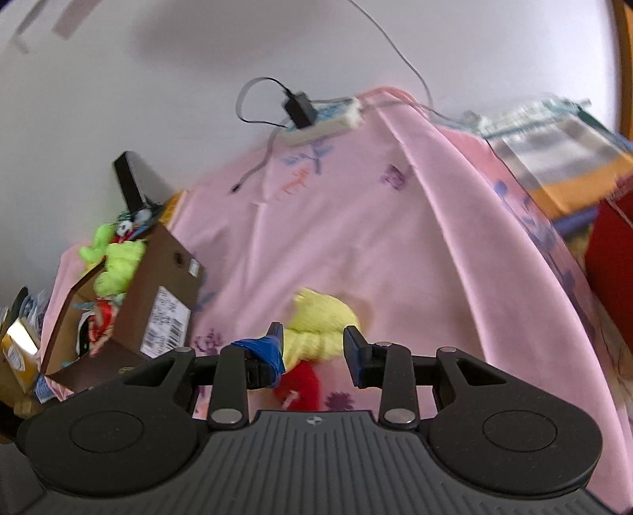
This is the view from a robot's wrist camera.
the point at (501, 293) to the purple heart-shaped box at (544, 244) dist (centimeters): no purple heart-shaped box in this image
the brown cardboard box at (158, 285) camera depth (centimeters): 33.4
